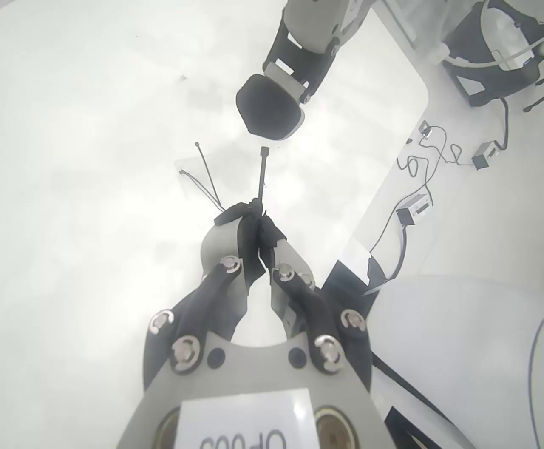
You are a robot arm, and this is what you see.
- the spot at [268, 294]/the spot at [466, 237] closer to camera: the spot at [268, 294]
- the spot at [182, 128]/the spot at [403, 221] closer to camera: the spot at [182, 128]
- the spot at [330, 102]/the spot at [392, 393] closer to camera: the spot at [392, 393]
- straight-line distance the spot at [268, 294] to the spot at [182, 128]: 310 mm
